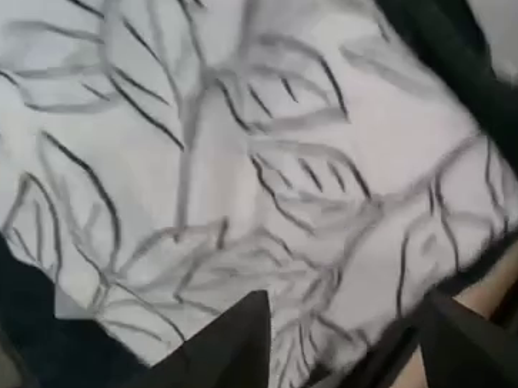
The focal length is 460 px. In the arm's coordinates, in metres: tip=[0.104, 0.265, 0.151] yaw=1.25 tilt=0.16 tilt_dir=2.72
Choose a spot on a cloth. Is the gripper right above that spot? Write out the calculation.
Cloth: pixel (344, 190)
Where the gripper would land: (318, 225)
Gap right in the image ≈ 0.012 m
Gap up in the image ≈ 0.017 m
Image right, in the arm's axes = (cos(yaw), sin(yaw)) = (cos(1.25), sin(1.25)) = (0.315, 0.949)
Image up, in the arm's axes = (-sin(yaw), cos(yaw)) = (-0.949, 0.315)
Move = gap right · image right + gap up · image up = 0.012 · (0.315, 0.949) + 0.017 · (-0.949, 0.315) = (-0.012, 0.017) m
Goal = tip + move = (0.104, 0.265) + (-0.012, 0.017) = (0.092, 0.282) m
Length of the move = √((-0.012)² + 0.017²) = 0.021 m
Lined up (within 0.02 m)? 0.021 ≥ 0.02, so no
